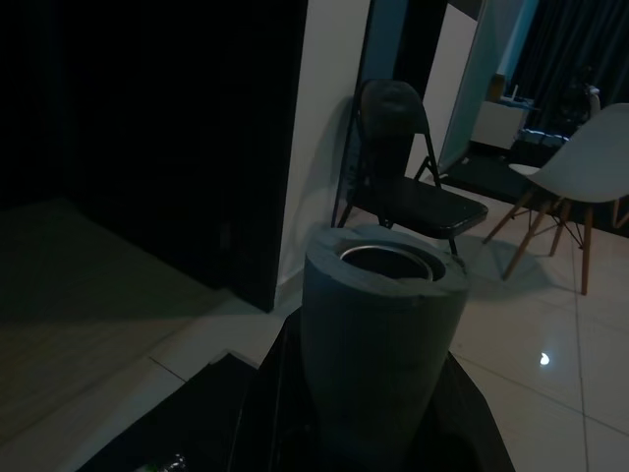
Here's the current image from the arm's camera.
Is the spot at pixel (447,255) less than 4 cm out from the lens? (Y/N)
N
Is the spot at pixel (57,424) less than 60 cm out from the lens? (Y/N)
N
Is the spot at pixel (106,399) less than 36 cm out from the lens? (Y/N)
N
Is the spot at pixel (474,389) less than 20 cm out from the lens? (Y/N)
Y
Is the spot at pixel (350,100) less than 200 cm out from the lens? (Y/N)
Y
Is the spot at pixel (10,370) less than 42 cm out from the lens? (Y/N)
N
